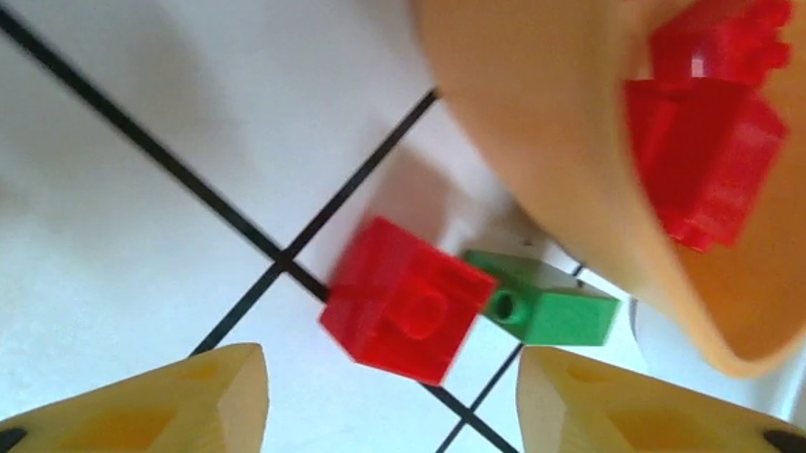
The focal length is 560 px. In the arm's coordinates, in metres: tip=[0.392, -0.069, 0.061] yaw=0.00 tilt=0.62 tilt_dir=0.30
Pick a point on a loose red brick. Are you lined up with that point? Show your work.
Loose red brick: at (407, 300)
Spot straight below the gripper: (268, 259)
Error right in the image ≈ 0.025 m
Error up in the image ≈ -0.008 m
Image right, in the arm's axes = (cos(yaw), sin(yaw)) = (cos(0.00), sin(0.00)) = (1.000, 0.000)
Image up, in the arm's axes = (-sin(yaw), cos(yaw)) = (0.000, 1.000)
Move = error right × image right + error up × image up = 0.025 × (1.000, 0.000) + (-0.008) × (0.000, 1.000) = (0.025, -0.008) m
Goal = tip + move = (0.392, -0.069) + (0.025, -0.008) = (0.417, -0.077) m
Distance to move = √(0.025² + (-0.008)²) = 0.026 m
Lined up (within 0.02 m)? 0.026 ≥ 0.02, so no
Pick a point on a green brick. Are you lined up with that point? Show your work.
Green brick: at (548, 306)
Spot straight below the gripper: (268, 259)
Error right in the image ≈ 0.068 m
Error up in the image ≈ -0.020 m
Image right, in the arm's axes = (cos(yaw), sin(yaw)) = (cos(0.00), sin(0.00)) = (1.000, 0.000)
Image up, in the arm's axes = (-sin(yaw), cos(yaw)) = (0.000, 1.000)
Move = error right × image right + error up × image up = 0.068 × (1.000, 0.000) + (-0.020) × (0.000, 1.000) = (0.068, -0.020) m
Goal = tip + move = (0.392, -0.069) + (0.068, -0.020) = (0.460, -0.089) m
Distance to move = √(0.068² + (-0.020)²) = 0.071 m
Lined up (within 0.02 m)? 0.071 ≥ 0.02, so no
